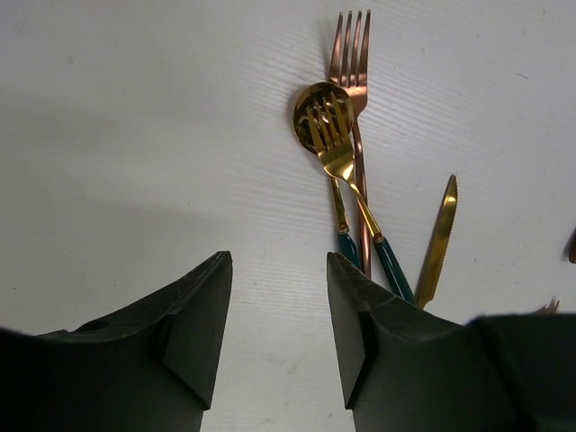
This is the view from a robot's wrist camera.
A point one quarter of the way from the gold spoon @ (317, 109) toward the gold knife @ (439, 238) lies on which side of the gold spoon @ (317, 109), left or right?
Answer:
Right
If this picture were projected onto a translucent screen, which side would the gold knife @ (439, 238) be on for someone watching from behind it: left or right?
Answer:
Left
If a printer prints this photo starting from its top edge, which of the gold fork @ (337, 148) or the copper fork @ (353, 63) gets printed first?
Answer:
The copper fork
